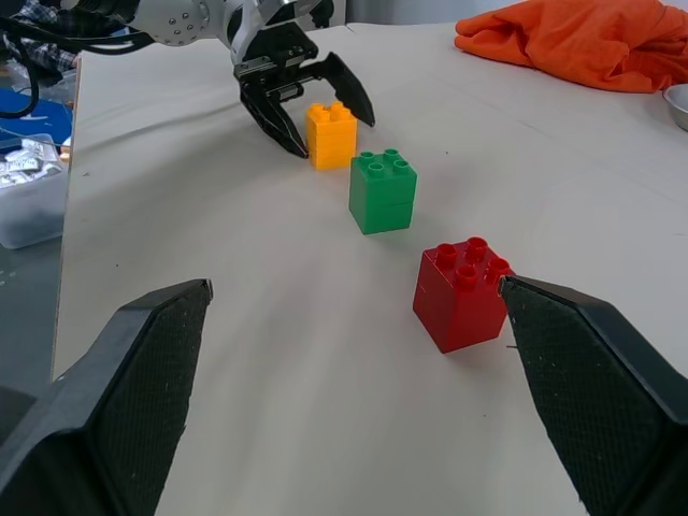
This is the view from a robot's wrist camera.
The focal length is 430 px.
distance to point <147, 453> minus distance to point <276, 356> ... -4.8 in.
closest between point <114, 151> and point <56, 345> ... Point <56, 345>.
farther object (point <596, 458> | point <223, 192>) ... Point <223, 192>.
